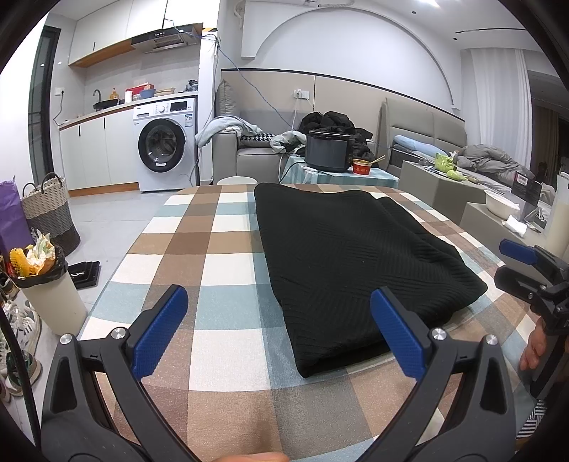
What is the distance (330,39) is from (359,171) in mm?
2653

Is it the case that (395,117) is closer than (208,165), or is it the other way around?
(208,165)

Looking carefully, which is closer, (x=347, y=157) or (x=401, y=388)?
(x=401, y=388)

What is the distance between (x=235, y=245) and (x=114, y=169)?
2.700 metres

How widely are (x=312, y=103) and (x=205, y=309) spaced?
321.9 cm

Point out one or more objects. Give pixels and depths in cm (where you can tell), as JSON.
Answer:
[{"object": "full waste bin", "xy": [46, 284]}, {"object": "checked tablecloth", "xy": [213, 270], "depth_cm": 29.5}, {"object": "woven basket", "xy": [50, 210]}, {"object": "black ribbed knit garment", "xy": [349, 259], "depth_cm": 31.3}, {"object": "red bowl", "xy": [363, 166], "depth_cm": 130.0}, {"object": "rice cooker", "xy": [327, 149], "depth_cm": 125.3}]

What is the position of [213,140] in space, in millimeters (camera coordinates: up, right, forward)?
(732, -574, 1784)

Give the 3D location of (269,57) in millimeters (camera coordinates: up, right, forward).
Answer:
(2327, -133, 2438)

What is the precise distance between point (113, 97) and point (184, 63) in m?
1.193

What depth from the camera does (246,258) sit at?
325 mm

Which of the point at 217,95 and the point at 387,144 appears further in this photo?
the point at 387,144

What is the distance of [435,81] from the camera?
8.922 ft

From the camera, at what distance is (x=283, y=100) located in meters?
2.727

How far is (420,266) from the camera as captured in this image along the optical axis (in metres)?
0.287

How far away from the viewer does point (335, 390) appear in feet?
0.483

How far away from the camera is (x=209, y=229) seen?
15.71 inches

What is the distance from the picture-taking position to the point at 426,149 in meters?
2.777

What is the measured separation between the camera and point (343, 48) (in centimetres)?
245.4
